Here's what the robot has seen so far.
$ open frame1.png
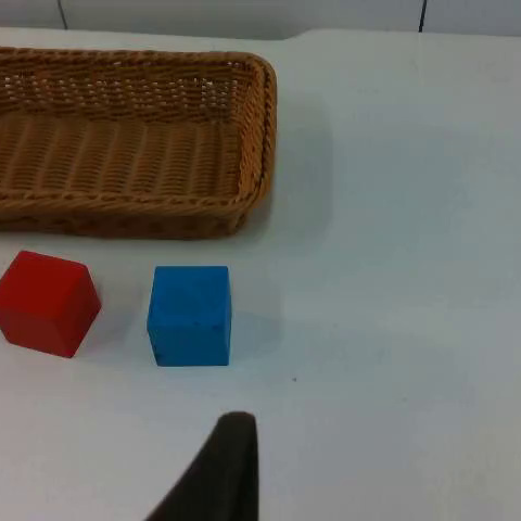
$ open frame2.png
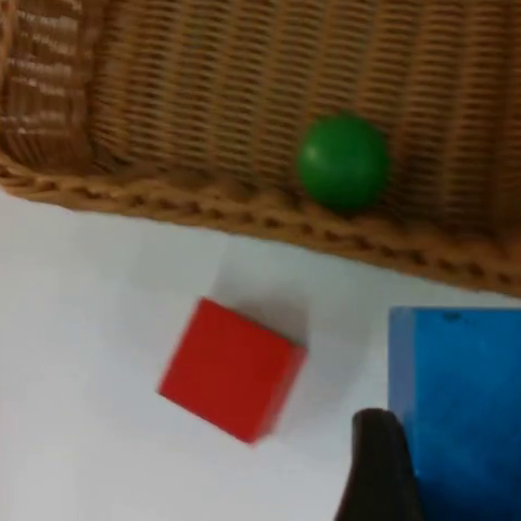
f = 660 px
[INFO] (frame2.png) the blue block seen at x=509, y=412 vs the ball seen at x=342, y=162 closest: blue block
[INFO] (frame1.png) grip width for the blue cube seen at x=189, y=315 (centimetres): 5
